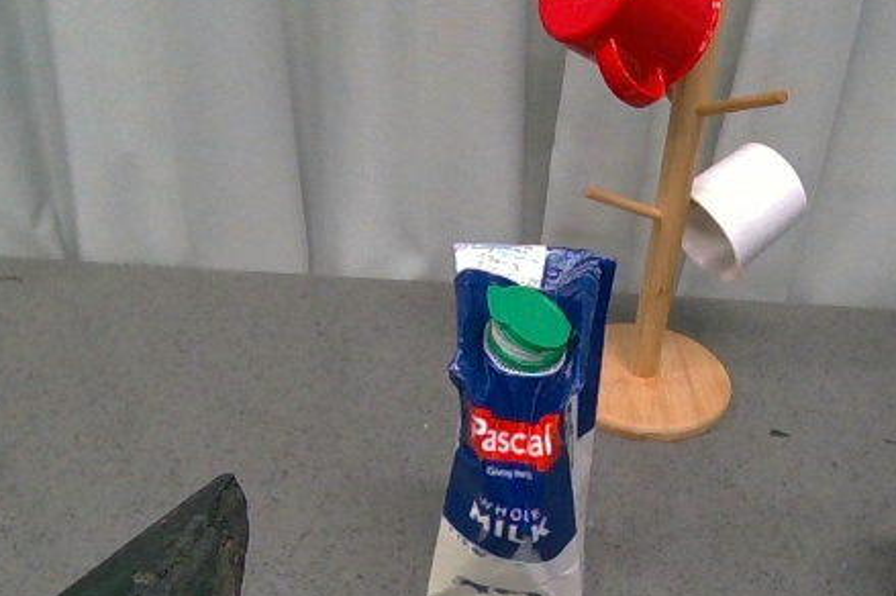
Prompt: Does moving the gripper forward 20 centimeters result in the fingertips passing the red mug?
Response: No.

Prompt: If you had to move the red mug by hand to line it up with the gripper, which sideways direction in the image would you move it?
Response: left

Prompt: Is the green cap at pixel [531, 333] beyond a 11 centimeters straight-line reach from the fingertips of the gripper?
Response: Yes.

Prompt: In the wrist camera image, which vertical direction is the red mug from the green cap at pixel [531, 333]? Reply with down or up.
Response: up

